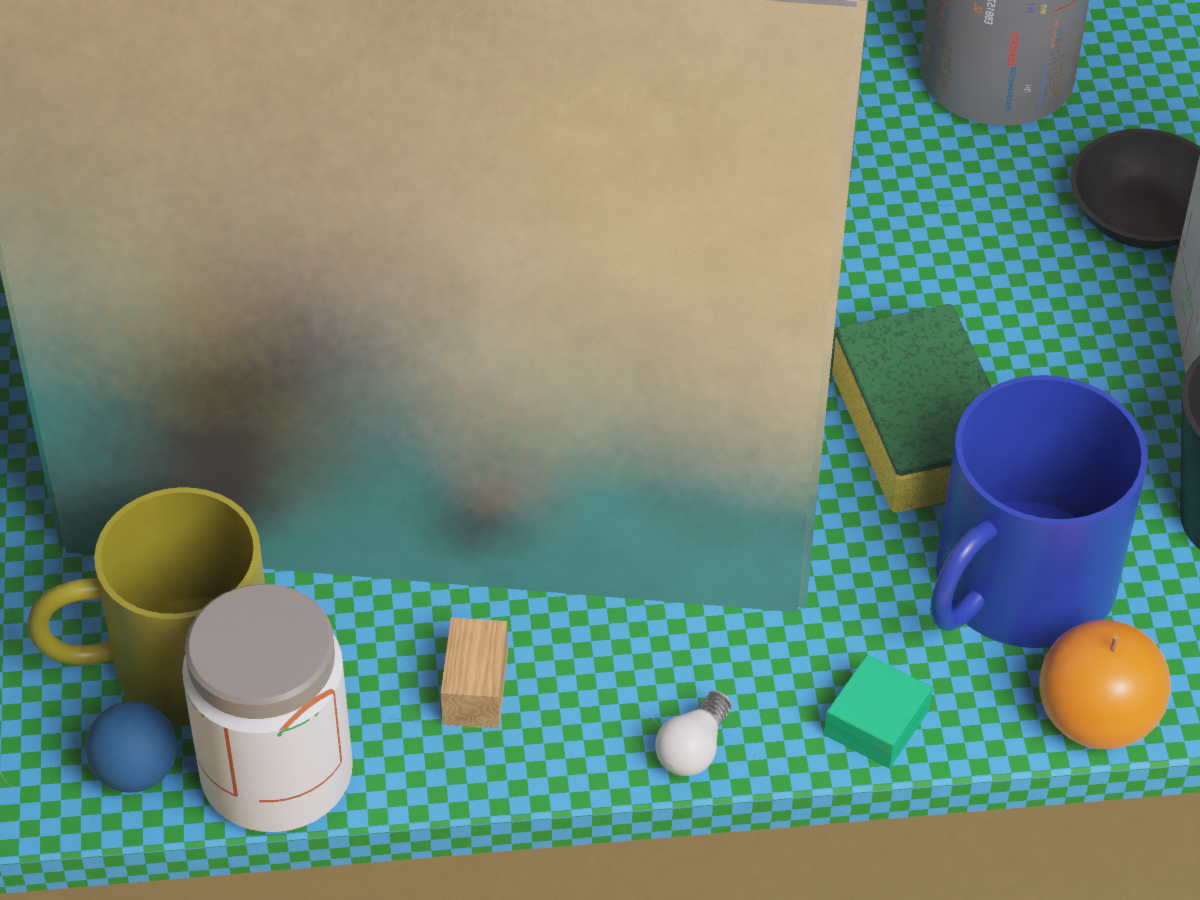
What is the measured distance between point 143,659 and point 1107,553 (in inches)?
18.11

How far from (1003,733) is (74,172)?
0.52m

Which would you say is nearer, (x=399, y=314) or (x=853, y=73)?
(x=853, y=73)

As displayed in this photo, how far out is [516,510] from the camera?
1.49 metres

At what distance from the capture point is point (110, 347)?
1.42m

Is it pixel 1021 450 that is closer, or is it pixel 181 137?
pixel 181 137

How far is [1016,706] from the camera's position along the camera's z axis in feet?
4.90

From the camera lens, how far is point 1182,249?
1631 millimetres

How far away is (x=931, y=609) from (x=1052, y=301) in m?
0.26

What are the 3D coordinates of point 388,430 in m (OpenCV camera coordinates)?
(-0.099, -0.009, 1.447)

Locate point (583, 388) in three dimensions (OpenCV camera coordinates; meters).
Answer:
(-0.008, -0.028, 1.409)

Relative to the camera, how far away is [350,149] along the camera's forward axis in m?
1.30

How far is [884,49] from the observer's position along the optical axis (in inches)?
70.08

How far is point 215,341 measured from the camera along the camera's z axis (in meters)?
1.41

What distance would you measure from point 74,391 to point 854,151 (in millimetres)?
501

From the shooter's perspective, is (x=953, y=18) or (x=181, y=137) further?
(x=953, y=18)

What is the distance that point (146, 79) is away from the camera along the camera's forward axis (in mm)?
1281
